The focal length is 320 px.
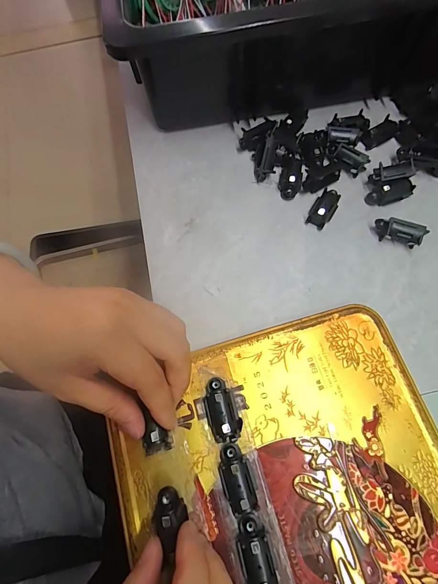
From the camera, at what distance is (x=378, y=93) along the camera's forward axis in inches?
11.74

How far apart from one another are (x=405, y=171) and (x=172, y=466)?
27.3cm

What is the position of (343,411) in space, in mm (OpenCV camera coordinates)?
(77, 74, 199)

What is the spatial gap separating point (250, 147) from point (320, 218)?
93mm

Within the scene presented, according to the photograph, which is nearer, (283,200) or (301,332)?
(301,332)

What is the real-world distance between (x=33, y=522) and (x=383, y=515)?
0.276 meters

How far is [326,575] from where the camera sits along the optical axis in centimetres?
17.2

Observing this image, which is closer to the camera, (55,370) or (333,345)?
(55,370)

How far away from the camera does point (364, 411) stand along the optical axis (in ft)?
0.652

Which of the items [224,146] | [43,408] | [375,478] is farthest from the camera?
[43,408]

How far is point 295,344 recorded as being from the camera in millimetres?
215

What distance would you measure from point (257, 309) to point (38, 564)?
26.5 cm

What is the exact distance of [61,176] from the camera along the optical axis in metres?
1.371

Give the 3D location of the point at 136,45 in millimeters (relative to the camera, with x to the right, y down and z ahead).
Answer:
(-53, -158, 205)

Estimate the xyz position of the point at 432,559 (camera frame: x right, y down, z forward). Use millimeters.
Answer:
(115, 145, 173)

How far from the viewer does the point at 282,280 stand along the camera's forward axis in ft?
0.801

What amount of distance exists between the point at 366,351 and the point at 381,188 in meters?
0.135

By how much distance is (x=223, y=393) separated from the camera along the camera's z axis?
20.5 centimetres

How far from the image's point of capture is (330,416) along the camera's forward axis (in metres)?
0.198

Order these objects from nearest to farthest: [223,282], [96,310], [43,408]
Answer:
[96,310]
[223,282]
[43,408]

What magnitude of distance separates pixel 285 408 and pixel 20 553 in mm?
242

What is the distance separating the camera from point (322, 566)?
0.173 m

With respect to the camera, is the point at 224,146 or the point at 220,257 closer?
the point at 220,257
